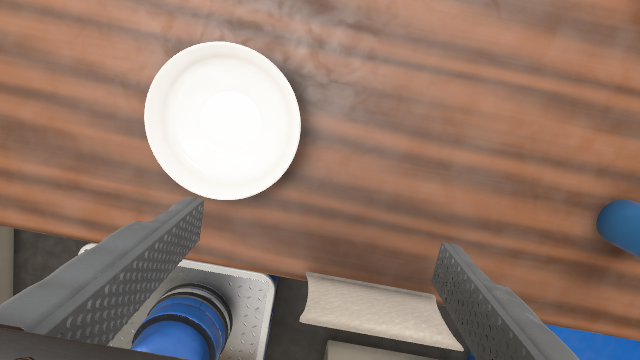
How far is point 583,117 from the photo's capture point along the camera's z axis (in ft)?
1.53

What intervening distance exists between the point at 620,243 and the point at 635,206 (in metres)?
0.05

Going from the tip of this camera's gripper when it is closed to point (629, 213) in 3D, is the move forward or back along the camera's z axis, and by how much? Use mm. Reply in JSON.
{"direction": "forward", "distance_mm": 243}

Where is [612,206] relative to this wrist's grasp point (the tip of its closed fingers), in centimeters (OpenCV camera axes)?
(36.9, 0.0, 27.1)

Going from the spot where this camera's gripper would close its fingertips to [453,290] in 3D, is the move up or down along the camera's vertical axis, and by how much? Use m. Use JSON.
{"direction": "down", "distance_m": 0.019}

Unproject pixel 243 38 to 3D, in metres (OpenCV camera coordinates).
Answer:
(-0.092, -0.171, 0.456)

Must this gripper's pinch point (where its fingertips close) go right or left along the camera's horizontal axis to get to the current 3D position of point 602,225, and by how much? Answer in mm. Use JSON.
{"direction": "right", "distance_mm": 359}

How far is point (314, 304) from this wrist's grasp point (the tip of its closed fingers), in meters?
0.25

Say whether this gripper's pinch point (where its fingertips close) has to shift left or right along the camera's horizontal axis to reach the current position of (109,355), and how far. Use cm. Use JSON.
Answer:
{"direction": "left", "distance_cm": 3.9}

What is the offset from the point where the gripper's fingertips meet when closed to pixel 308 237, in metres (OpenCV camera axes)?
(-0.015, 0.044, 0.302)

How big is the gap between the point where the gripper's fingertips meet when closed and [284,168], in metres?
0.24

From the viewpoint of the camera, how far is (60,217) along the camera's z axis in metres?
0.51

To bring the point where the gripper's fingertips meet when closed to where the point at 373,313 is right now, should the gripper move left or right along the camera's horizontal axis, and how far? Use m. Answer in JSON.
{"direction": "right", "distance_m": 0.061}

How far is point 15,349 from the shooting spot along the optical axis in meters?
0.07

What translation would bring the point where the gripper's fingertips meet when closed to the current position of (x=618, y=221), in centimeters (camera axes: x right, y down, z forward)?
(36.0, 1.7, 25.0)

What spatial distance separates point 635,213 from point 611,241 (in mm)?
49

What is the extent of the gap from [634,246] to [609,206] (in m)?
0.07

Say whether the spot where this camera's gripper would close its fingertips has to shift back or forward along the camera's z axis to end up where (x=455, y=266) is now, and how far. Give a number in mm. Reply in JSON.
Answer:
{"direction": "back", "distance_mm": 25}

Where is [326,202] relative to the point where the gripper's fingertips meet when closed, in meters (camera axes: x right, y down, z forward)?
(0.009, -0.004, 0.291)

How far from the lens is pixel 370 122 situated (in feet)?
1.55
